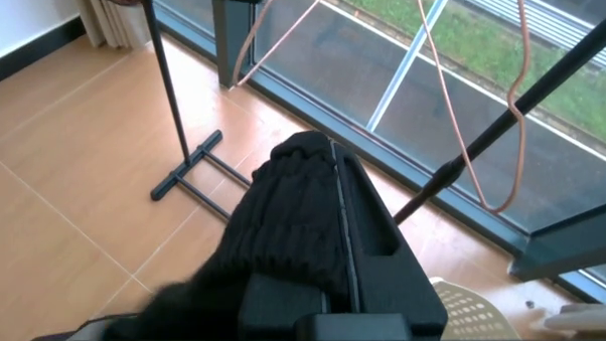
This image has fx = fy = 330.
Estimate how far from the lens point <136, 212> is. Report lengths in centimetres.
118.8 cm
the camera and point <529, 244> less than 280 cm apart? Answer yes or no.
yes
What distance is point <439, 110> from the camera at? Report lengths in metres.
1.082 m
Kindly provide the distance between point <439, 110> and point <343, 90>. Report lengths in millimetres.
361 mm
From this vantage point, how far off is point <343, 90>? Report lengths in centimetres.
126.2 cm
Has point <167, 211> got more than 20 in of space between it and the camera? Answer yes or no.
yes
